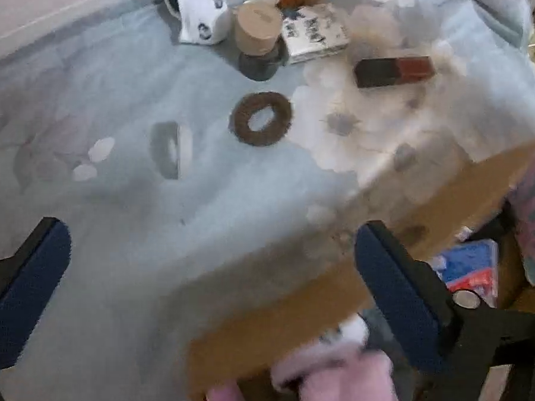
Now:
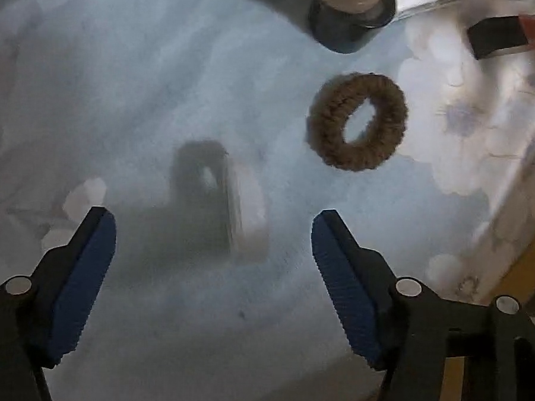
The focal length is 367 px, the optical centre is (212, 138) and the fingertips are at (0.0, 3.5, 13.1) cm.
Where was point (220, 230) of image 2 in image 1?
[174, 171]
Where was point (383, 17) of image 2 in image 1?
[278, 59]
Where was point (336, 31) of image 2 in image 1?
[250, 66]
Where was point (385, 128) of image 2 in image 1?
[276, 123]
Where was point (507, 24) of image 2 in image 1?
[386, 64]
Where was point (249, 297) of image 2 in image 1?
[187, 212]
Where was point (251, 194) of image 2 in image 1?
[192, 149]
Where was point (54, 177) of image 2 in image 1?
[85, 135]
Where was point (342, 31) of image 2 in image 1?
[254, 66]
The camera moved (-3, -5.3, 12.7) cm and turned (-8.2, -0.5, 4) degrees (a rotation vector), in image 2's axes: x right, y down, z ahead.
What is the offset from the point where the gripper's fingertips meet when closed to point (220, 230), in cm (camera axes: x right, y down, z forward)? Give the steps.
Match in image 1: (174, 171)
Lens distortion: small
Corrected for the turn = (174, 171) rotated by (8.2, 0.5, -4) degrees = (178, 121)
Parallax in y = 121 - 230 = -109 px
Pixels from centre = 121 - 138 = -17 px
Depth = (focal length × move down - pixels from centre × move ahead) / parallax = (367 × (-5.3) - (-17) × 12.7) / (-109) = (-1945.1 - (-215.9)) / (-109) = -1729.2 / (-109) = 15.9 cm
Right of the camera = (x - centre x) × depth / focal length = (220 - 212) × 15.9 / 367 = 0.3 cm
Down from the camera = (y - centre y) × depth / focal length = (230 - 138) × 15.9 / 367 = 4.0 cm
Offset = (right, down, depth) - fingertips = (0.3, 4.0, 15.9) - (0.0, 3.5, 13.1) = (0.3, 0.5, 2.8) cm
Would closing now pinch that exact spot? no
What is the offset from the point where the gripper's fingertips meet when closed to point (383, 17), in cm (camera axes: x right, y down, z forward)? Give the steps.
Match in image 1: (278, 59)
Lens distortion: too large to triangulate
Estimated depth ≈ 14.4 cm
Right of the camera ≈ 7.6 cm
Down from the camera ≈ -5.4 cm
Offset = (right, down, depth) - fingertips = (7.6, -5.4, 14.4) - (0.0, 3.5, 13.1) = (7.6, -8.9, 1.3) cm
Would closing now pinch that exact spot? no
